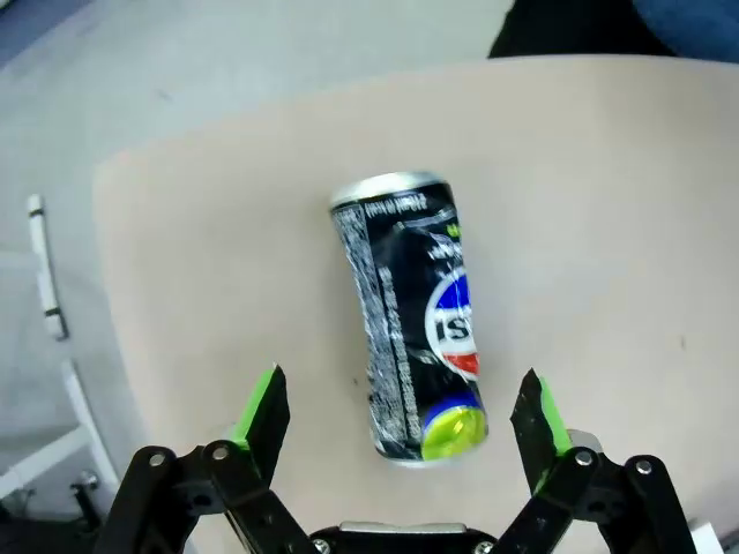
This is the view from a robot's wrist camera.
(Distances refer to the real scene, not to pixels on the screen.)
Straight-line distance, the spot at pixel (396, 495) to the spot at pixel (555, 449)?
12.2 centimetres

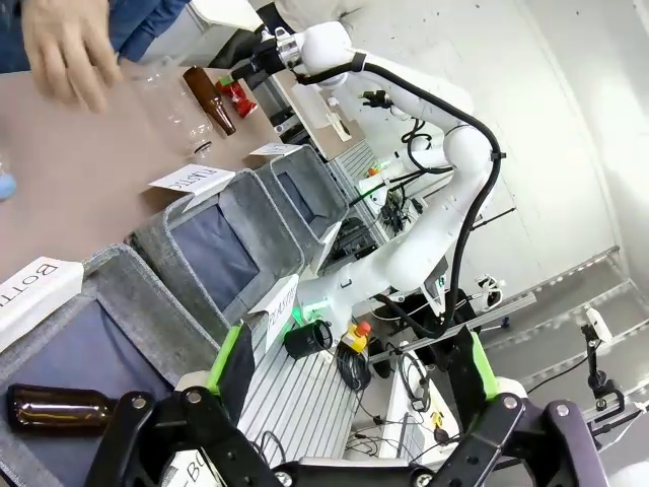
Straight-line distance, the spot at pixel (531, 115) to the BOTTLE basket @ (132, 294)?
336.4 centimetres

